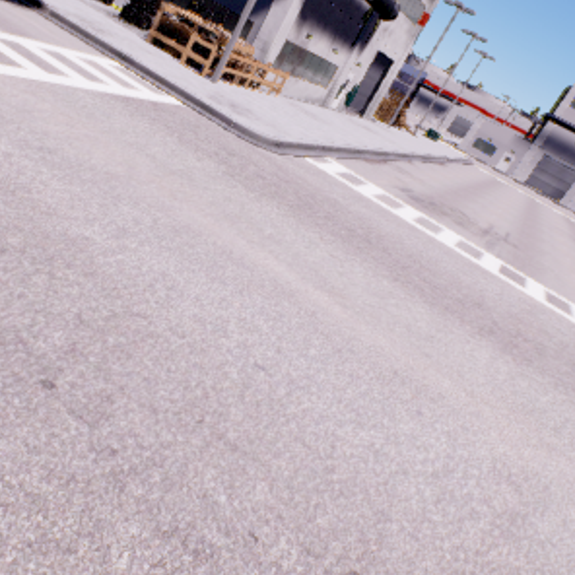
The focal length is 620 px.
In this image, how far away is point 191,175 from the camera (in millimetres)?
11306

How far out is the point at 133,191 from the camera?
9.02 metres

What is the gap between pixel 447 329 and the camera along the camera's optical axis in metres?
11.1

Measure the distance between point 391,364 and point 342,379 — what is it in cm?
136

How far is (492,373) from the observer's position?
10166 mm

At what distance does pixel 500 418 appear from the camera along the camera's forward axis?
8.69 meters

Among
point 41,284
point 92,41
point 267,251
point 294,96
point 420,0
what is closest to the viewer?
point 41,284

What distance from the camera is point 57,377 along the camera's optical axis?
15.3 feet

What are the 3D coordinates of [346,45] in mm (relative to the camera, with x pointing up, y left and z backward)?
(14294, -3300, -36513)

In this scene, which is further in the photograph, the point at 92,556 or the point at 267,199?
the point at 267,199

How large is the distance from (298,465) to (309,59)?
31312 mm

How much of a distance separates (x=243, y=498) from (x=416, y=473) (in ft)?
7.50

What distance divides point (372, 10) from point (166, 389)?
36.1 meters

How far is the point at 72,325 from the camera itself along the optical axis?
5339 millimetres

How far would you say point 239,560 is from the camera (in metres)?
4.13

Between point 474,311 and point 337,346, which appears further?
point 474,311

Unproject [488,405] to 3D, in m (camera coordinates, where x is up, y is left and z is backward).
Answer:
(-1.57, -2.66, -8.91)

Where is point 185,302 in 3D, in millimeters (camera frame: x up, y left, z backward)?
(-149, 1166, -6848)

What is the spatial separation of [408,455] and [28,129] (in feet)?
23.2

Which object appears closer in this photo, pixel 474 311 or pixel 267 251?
pixel 267 251

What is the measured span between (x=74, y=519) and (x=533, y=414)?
7520mm

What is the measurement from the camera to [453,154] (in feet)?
208

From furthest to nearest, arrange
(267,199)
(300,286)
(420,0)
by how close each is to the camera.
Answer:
1. (420,0)
2. (267,199)
3. (300,286)
